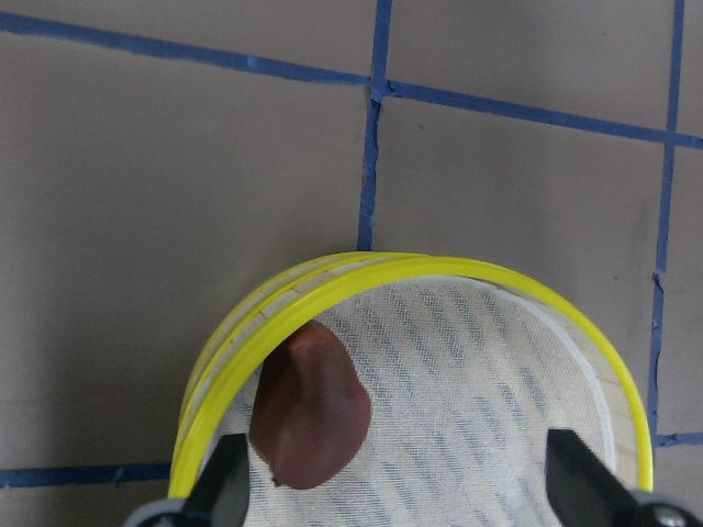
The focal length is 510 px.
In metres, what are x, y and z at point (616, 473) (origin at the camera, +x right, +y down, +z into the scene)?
(0.135, 0.107, 0.262)

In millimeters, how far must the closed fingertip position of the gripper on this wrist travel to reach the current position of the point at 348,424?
45

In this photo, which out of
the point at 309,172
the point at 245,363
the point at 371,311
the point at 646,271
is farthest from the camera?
the point at 646,271

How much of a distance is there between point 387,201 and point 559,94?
153 millimetres

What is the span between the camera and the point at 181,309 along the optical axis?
0.294m

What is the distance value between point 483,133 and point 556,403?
0.182m

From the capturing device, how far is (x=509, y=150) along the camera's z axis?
35.3 centimetres

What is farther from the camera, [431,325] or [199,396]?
[431,325]

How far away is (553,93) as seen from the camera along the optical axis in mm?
362

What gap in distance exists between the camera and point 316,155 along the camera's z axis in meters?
0.314

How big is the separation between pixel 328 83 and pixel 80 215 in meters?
0.162

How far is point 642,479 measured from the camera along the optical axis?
25.1 centimetres

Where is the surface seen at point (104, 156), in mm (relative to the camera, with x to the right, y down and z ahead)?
(-137, -60, 279)

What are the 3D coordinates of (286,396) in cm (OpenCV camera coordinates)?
(-2.7, 5.2, 20.1)

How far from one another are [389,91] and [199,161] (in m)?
0.127

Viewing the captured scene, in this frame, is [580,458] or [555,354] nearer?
[580,458]

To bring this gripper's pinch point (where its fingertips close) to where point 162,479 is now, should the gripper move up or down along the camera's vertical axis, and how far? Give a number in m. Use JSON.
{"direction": "down", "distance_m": 0.066}

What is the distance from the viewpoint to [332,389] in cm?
19.9

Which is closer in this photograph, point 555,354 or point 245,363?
point 245,363

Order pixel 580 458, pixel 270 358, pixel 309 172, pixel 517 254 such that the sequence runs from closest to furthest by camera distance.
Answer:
pixel 580 458, pixel 270 358, pixel 309 172, pixel 517 254

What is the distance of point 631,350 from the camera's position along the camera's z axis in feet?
1.279

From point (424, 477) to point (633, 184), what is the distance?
27.8 centimetres

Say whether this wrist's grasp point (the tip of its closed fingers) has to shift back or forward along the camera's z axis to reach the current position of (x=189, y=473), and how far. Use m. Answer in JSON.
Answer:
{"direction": "forward", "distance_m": 0.021}

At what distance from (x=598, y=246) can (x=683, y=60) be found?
0.167 metres

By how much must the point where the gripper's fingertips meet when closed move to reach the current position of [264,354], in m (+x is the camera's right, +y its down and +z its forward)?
(-0.045, -0.025, 0.025)

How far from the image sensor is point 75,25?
27.3 centimetres

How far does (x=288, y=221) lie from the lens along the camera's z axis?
31.0 cm
